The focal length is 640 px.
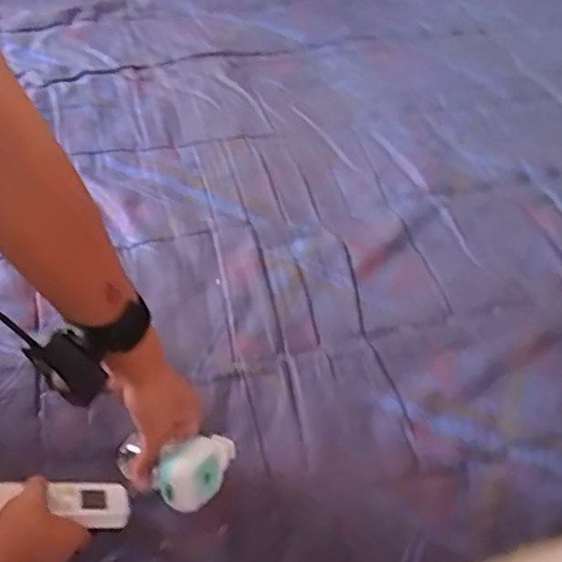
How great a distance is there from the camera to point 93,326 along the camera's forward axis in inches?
19.12

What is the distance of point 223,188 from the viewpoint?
0.920 m

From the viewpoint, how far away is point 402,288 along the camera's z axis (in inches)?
31.97

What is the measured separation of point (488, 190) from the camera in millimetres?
919

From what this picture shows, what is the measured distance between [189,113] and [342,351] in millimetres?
480

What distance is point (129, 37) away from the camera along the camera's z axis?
42.65 inches

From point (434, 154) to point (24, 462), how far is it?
69.5 cm

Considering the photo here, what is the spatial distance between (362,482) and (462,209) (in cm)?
41.0

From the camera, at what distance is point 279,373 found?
0.738m

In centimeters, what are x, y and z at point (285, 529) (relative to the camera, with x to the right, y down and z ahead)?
(0.4, 24.1, 63.7)

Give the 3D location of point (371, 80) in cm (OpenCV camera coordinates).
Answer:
(15.2, -33.7, 105.7)

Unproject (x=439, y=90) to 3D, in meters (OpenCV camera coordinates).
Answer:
(0.271, -0.328, 1.084)

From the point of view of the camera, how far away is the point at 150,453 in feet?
1.915

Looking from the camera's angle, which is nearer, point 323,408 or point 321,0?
point 323,408

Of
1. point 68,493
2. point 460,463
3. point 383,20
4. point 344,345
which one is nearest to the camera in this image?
point 68,493

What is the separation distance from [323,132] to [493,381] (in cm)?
46.2

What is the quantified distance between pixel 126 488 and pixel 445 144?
2.204 ft

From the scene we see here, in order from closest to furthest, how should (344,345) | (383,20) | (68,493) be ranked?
(68,493), (344,345), (383,20)

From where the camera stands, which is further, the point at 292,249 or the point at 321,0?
the point at 321,0

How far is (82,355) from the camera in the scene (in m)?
0.486

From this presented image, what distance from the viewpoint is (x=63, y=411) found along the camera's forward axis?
0.674 metres

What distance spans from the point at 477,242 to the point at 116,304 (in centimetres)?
55.1

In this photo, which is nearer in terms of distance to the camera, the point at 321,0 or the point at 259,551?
the point at 259,551
